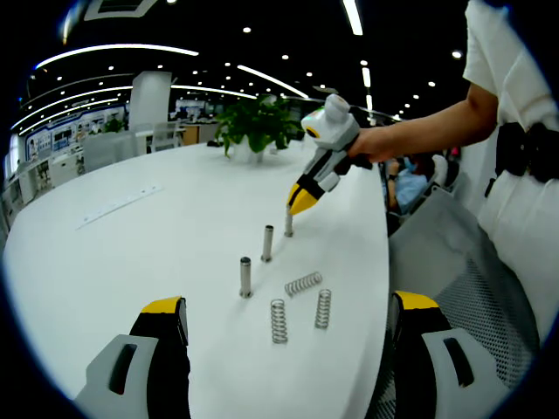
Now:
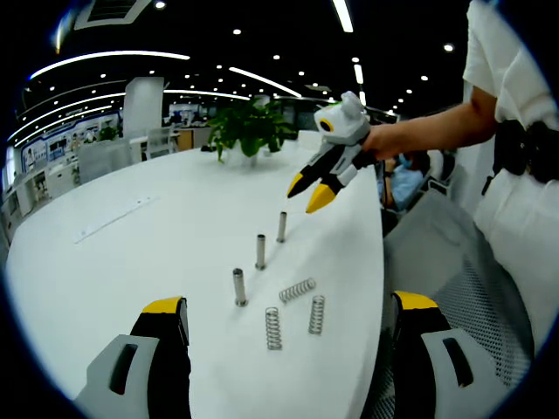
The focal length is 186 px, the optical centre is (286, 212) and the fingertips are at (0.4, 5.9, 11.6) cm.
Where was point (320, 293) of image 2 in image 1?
[326, 287]
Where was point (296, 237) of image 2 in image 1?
[303, 232]
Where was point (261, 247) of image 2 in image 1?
[269, 239]
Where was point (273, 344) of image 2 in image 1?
[278, 337]
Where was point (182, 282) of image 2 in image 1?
[185, 273]
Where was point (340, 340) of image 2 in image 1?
[343, 337]
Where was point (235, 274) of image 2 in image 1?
[242, 262]
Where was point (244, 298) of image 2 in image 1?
[250, 289]
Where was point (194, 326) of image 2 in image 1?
[194, 323]
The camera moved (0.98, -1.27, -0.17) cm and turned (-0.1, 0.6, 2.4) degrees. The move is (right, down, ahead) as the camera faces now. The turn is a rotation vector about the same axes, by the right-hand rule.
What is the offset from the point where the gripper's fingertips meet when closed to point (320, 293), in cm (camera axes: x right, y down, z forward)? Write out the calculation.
Same point in image 1: (326, 287)
Lens distortion: small
With the camera's turn undone = (326, 287) rotated by (0.1, -0.6, -2.4) degrees = (327, 285)
Disparity in y = 285 - 293 = -8 px, too small to triangulate
Depth ≈ 24.4 cm
Right of the camera ≈ 4.8 cm
Down from the camera ≈ 11.6 cm
From the fingertips = (right, down, depth) - fingertips = (4.8, 11.6, 24.4) - (0.4, 5.9, 11.6) = (4.4, 5.7, 12.8) cm
If I closed now, would that point be between the fingertips? no
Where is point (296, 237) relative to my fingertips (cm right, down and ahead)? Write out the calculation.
Same point in image 1: (303, 232)
Lens distortion: small
With the camera's turn undone = (303, 232) rotated by (0.1, -0.6, -2.4) degrees = (302, 231)
Disparity in x = 302 - 296 = 6 px, too small to triangulate
Depth ≈ 36.0 cm
Right of the camera = (x - centre x) · depth / focal length = (296 - 286) · 36.0 / 186 = 1.9 cm
Down from the camera = (y - centre y) · depth / focal length = (237 - 212) · 36.0 / 186 = 4.8 cm
From the fingertips = (right, down, depth) - fingertips = (1.9, 4.8, 36.0) - (0.4, 5.9, 11.6) = (1.5, -1.1, 24.4) cm
If I closed now, would that point be between the fingertips? no
